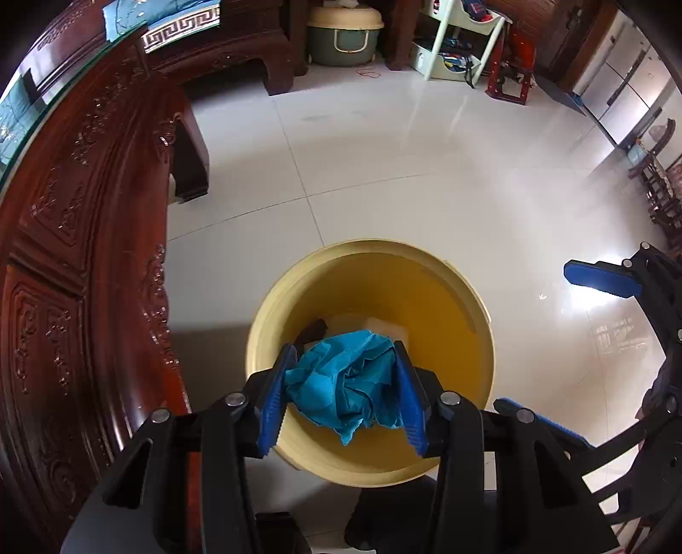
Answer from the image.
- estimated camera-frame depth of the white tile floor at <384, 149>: 711 millimeters
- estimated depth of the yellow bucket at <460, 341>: 324 millimeters
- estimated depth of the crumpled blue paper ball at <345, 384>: 90 millimeters
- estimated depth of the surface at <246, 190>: 625 millimeters
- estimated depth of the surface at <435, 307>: 360 millimeters
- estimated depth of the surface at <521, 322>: 574 millimeters
